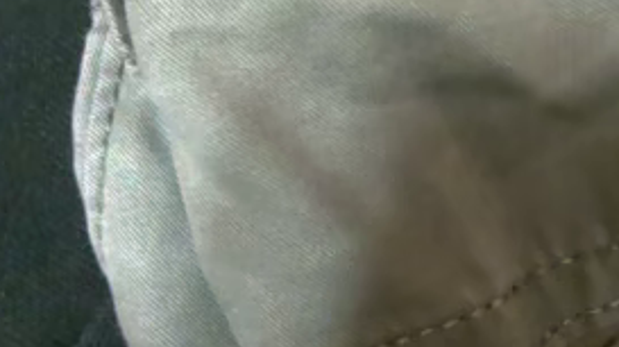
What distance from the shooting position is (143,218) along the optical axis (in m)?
0.108

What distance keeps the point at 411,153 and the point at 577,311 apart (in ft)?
0.109

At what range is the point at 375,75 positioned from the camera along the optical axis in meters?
0.106

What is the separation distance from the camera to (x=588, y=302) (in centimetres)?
10.5

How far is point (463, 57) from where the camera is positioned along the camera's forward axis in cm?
10.6

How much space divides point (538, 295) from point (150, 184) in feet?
0.192

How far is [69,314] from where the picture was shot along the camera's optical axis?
114 millimetres

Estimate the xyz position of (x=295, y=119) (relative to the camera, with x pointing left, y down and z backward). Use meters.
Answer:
(0.002, -0.008, -0.105)

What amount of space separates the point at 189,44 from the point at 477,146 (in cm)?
4.4

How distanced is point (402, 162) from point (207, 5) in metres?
0.035

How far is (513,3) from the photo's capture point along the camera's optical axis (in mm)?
105

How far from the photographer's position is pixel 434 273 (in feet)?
0.345

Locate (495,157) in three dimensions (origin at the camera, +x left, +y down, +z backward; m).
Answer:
(-0.028, -0.002, -0.107)

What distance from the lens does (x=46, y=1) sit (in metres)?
0.118

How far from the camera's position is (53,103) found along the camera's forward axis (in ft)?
0.382

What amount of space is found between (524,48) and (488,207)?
0.079 ft

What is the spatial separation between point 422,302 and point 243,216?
0.092 feet

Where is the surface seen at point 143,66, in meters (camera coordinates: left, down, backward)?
(0.023, -0.015, -0.103)
